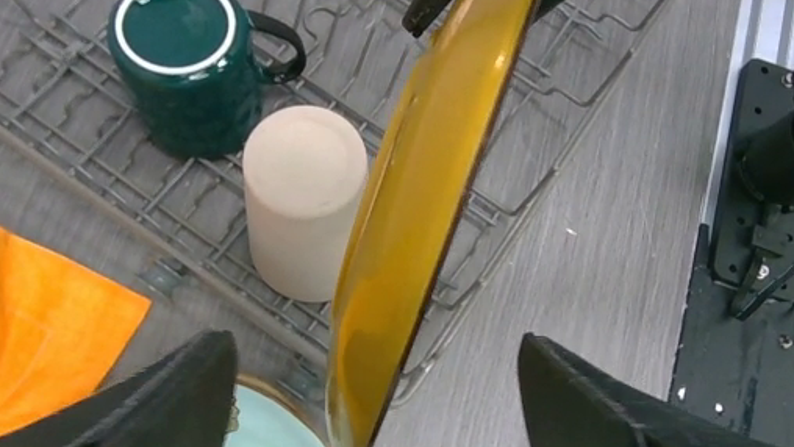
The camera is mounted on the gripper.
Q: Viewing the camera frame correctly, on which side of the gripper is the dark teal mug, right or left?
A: Left.
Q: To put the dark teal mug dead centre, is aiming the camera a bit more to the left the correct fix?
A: Yes.
